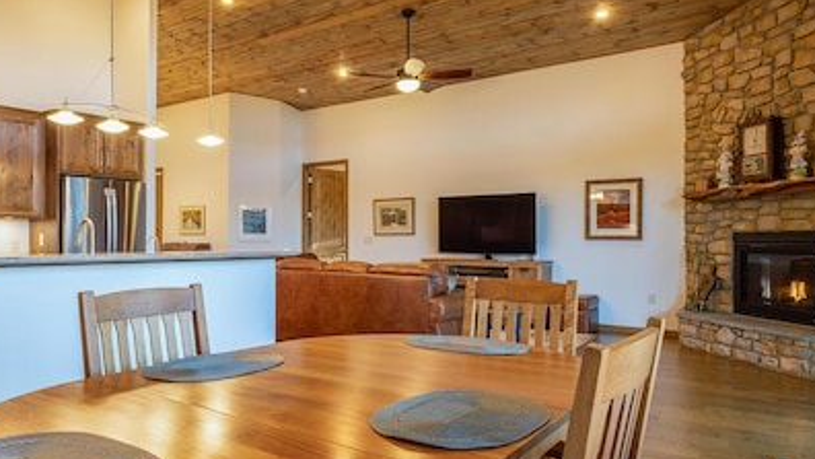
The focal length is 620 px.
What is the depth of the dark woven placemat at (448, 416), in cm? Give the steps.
Edges: (370, 419), (549, 419)
True span ≈ 38.8 cm
Span in the image = 549 − 370 = 179 px
Distance from the camera = focal length × true span ÷ span in the image = 620 × 38.8 ÷ 179 = 134.4 cm
